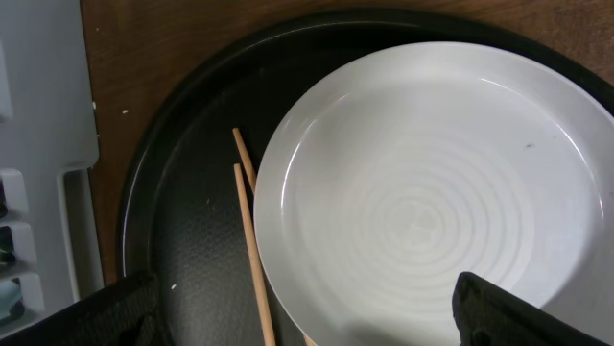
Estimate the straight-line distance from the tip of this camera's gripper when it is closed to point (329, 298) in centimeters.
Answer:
11.6

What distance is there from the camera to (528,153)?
0.490ft

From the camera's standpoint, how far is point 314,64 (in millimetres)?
188

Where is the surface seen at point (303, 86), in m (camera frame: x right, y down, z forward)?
(0.000, -0.053, 0.192)

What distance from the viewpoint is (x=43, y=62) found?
24.7cm

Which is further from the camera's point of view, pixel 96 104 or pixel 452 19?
pixel 96 104

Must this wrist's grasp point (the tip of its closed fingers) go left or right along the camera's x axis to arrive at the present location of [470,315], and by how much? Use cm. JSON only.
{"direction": "right", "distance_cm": 4.6}

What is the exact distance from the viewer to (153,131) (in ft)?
0.744

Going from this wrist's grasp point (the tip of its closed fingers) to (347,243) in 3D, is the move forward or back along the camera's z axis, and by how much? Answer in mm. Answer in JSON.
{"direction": "forward", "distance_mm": 97}

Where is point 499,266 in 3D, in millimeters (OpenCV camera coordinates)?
(101, 49, 160)

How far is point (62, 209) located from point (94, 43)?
0.143 meters

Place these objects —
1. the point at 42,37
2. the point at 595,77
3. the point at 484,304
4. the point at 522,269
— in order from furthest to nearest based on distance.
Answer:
the point at 42,37, the point at 522,269, the point at 595,77, the point at 484,304

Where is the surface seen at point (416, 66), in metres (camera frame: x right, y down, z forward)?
(0.054, -0.051, 0.150)

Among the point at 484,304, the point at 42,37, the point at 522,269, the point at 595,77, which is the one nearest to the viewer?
the point at 484,304

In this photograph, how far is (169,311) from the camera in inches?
10.40

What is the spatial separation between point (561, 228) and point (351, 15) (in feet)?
0.485

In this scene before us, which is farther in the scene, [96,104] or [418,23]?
[96,104]

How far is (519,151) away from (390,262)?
89 millimetres

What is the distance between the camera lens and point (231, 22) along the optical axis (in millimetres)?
213

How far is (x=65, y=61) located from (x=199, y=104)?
0.140 metres

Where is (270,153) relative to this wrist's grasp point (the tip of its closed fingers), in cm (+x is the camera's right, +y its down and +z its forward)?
(-2.0, -4.6, 9.0)

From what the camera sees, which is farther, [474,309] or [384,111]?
[384,111]

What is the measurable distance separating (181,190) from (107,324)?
17.9cm

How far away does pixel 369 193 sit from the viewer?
0.183m

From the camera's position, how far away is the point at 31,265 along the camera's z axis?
0.239m

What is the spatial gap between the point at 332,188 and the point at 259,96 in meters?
0.077

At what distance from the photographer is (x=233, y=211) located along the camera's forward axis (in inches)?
8.84
